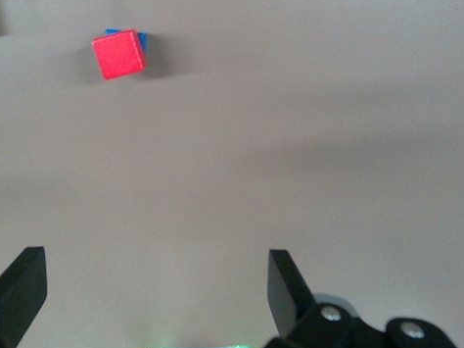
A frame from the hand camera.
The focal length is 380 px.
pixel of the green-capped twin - Can't see any green-capped twin
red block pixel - (118, 55)
